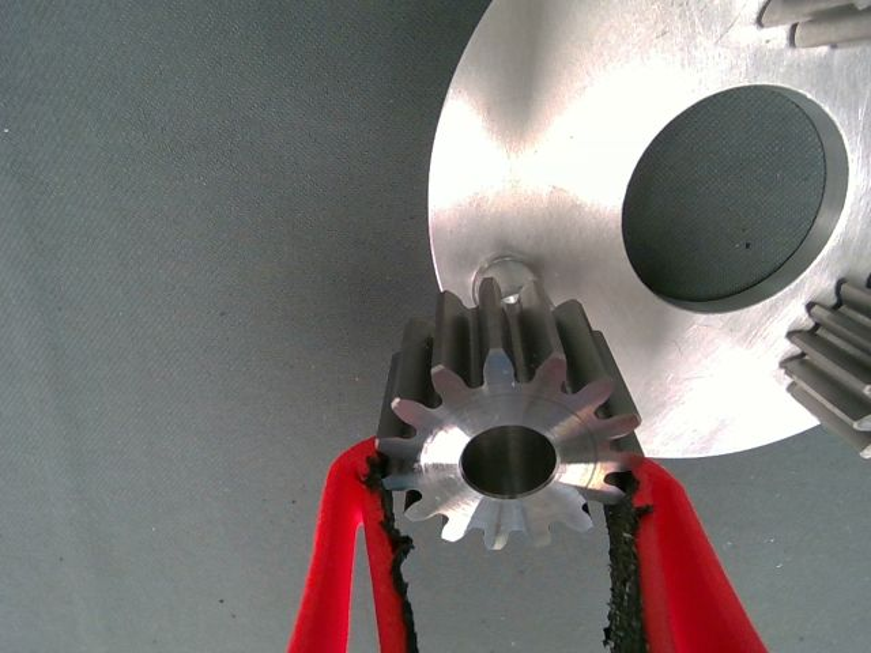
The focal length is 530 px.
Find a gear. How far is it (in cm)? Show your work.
Location: (509, 415)
Edges: (381, 422), (632, 402)
Size in pixels = sqrt((632 - 381)**2 + (422 - 402)**2) = 252 px
True size ~ 4.0 cm
Depth = focal length * true size / size in pixels = 530 * 4.0 / 252 = 8.4 cm
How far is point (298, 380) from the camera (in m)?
0.137
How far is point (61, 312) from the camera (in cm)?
12.7
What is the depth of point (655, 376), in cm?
13.1
